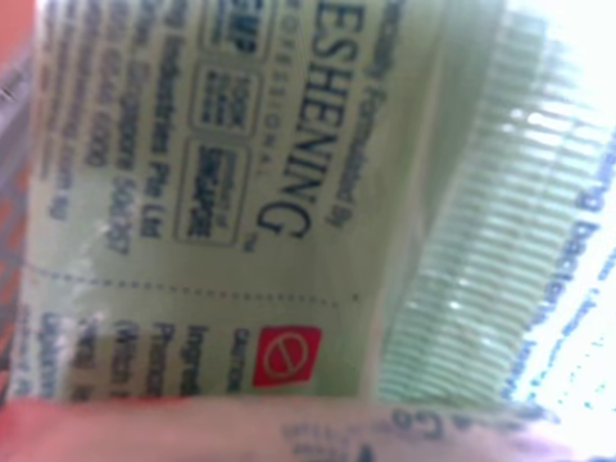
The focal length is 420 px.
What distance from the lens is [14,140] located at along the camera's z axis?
24.8 cm

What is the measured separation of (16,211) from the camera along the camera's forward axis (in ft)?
0.89

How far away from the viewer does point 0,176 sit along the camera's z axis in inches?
9.76

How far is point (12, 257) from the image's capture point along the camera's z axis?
0.28m

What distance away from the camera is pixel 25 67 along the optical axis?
243 mm
